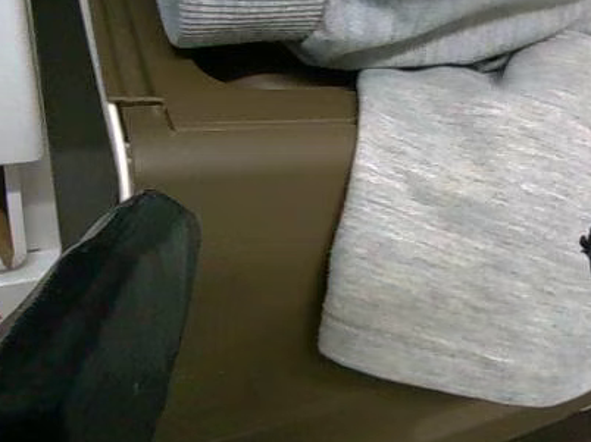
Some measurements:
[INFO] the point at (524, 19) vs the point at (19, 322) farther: The point at (524, 19)
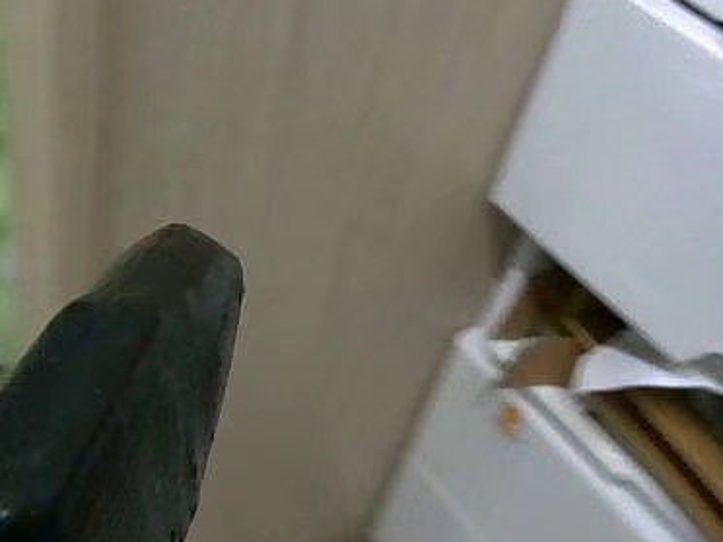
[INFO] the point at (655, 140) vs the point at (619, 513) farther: The point at (619, 513)
